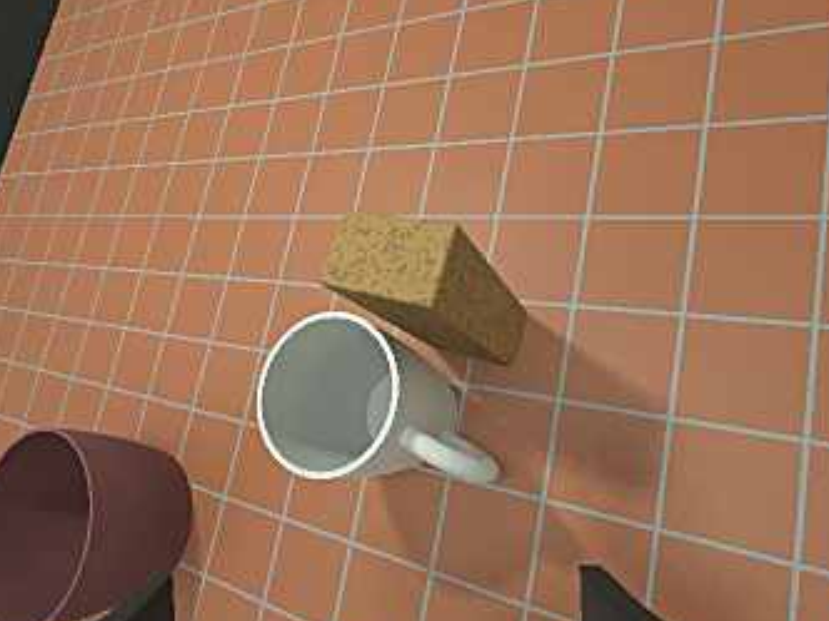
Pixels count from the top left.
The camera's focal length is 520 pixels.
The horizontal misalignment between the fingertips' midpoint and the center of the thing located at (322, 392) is 9 centimeters.
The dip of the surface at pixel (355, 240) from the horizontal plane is 0 deg.
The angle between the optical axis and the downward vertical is 29 deg.
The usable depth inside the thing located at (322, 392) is 9 centimeters.
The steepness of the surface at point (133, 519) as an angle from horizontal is 86 deg.
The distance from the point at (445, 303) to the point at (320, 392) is 12 centimeters.
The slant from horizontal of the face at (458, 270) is 90 deg.
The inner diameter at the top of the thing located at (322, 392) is 7 centimeters.
